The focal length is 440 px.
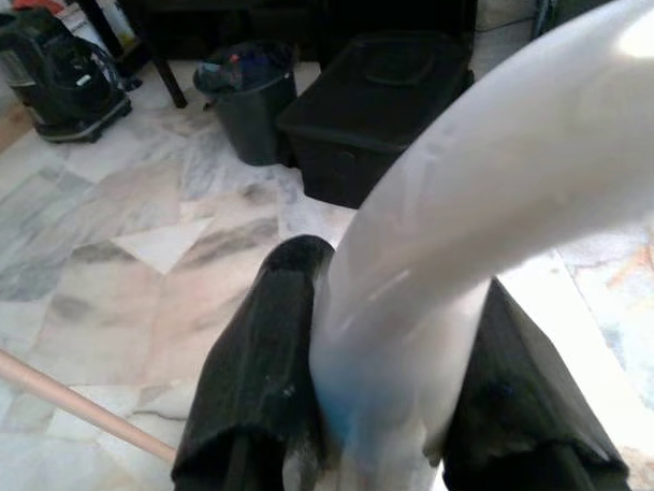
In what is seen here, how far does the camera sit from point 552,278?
857mm

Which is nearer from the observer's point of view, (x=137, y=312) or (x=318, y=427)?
(x=318, y=427)

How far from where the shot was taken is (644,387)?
2.331 feet

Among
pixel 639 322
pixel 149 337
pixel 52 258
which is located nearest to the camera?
pixel 639 322

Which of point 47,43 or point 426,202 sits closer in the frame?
point 426,202

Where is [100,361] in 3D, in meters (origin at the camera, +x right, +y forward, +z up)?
(-0.496, 0.943, -0.254)

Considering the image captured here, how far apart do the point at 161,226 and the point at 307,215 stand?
0.408 m

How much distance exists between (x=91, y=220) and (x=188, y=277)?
0.419 meters

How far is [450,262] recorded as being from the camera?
66 millimetres

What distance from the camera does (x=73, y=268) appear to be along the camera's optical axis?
112.9 cm

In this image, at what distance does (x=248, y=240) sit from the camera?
107.4 centimetres

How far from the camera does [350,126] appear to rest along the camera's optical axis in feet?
2.968

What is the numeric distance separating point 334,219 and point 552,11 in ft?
2.022

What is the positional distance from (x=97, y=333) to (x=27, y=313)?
226 mm

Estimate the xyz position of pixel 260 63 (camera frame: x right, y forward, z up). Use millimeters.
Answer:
(-173, 1106, 471)

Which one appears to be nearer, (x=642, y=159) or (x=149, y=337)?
(x=642, y=159)

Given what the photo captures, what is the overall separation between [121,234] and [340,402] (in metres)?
1.249

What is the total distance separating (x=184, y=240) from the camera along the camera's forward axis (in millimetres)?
1116

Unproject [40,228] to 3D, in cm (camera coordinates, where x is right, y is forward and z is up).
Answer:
(-83.4, 124.9, 5.0)

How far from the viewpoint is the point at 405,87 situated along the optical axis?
967 millimetres

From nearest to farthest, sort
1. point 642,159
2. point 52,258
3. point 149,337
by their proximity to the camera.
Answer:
point 642,159 → point 149,337 → point 52,258

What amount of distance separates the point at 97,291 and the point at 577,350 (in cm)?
106.7

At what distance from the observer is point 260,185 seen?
3.905ft
